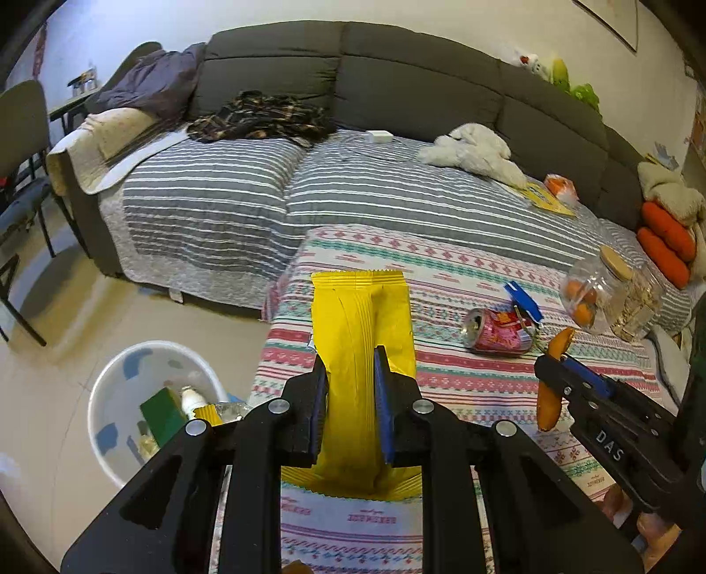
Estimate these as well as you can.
Which one is closer to the lens, the point at <392, 284> or the yellow wrapper at <362, 375>, in this image? Return JSON.
Answer:
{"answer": "yellow wrapper at <362, 375>"}
At what distance from the camera does the point at <179, 188> appear? Measure in inches. Roughly is fine. Return JSON.
Answer:
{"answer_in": 17}
Determine whether the point at <543, 175> is located at a distance greater than 16 inches from the camera. Return JSON.
Answer:
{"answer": true}
Tell me by how much the point at <562, 201> is farther from the camera than the point at <392, 283>. Measure in inches. Roughly is fine. Return JSON.
Answer:
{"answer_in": 20}
Any idea how far the point at <392, 284> is from the yellow wrapper at <362, 375>? Measure in inches. Roughly is fine. Return JSON.
Answer:
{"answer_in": 2}
Is it more than 27 inches from the camera to the point at <268, 272>? Return JSON.
Answer:
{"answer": false}
